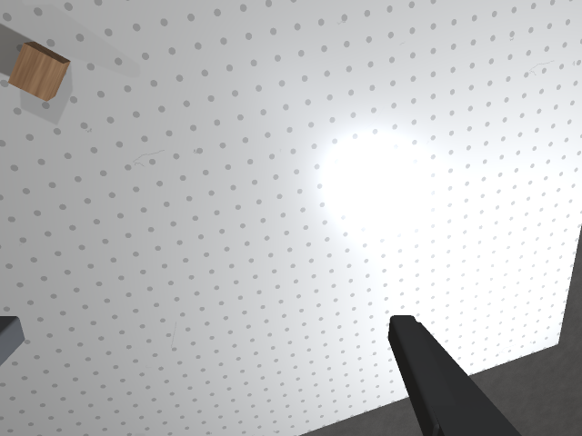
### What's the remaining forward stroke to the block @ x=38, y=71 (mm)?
194

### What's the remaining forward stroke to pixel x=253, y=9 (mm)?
249

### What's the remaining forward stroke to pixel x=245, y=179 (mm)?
257

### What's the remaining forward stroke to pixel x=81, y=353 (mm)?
230

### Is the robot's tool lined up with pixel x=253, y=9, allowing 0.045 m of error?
No

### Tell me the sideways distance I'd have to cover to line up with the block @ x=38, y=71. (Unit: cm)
left by 14.2

